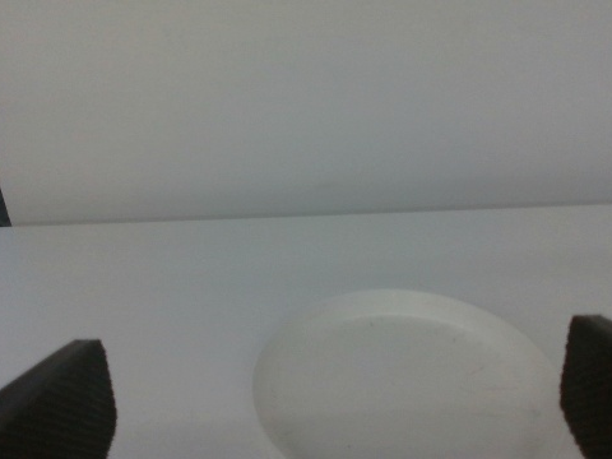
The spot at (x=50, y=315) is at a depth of 43.7 cm.
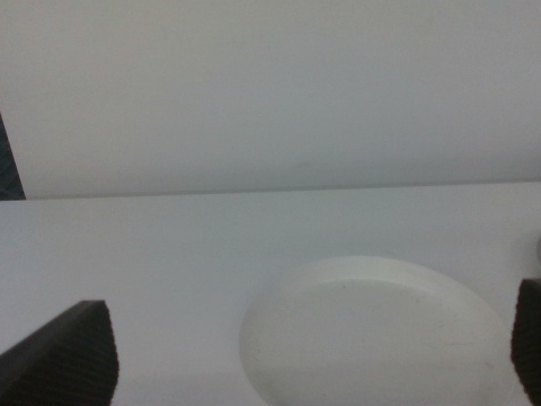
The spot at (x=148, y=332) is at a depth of 38.0 cm.
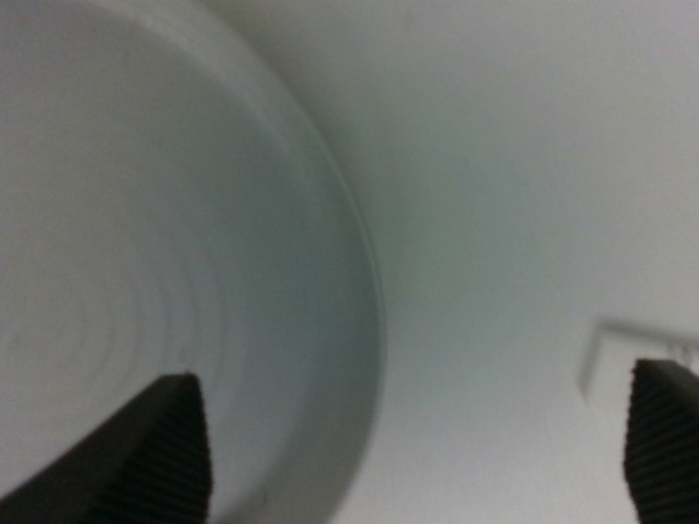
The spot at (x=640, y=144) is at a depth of 17.8 cm.
